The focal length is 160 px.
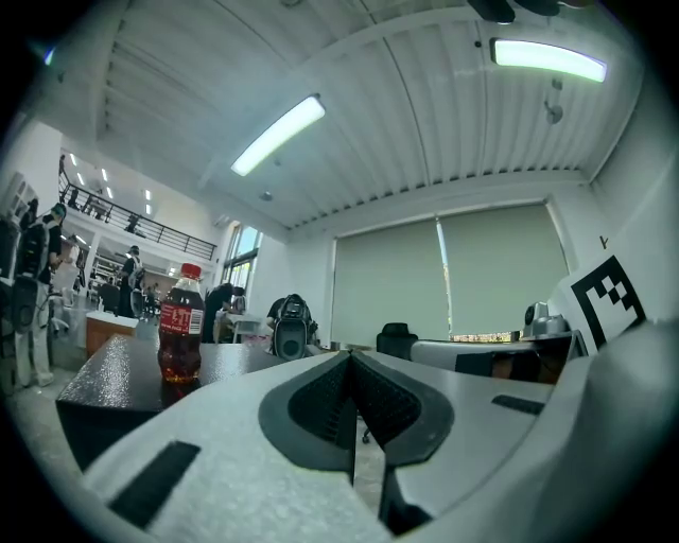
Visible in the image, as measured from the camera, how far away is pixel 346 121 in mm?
1208

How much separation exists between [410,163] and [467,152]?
0.706 meters

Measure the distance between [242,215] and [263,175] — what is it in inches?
35.46

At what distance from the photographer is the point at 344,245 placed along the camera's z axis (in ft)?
8.924

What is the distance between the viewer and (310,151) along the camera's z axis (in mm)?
1544

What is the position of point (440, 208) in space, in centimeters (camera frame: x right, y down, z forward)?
(132.8, -84.8, 190.3)

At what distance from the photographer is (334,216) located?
267.0 cm

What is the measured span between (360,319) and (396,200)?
1792 millimetres

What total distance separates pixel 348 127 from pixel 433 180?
131.7cm

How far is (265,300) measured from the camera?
3.127m

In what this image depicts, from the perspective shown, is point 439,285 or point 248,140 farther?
point 439,285

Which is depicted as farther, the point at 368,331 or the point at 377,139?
the point at 368,331

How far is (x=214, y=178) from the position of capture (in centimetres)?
176.5

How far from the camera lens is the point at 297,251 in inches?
118.76

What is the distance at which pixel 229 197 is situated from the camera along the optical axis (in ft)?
7.017

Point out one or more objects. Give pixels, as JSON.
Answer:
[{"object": "bottle", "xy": [181, 340]}]

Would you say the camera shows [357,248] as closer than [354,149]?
No

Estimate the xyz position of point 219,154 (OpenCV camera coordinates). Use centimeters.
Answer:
(-139.8, -131.8, 130.2)
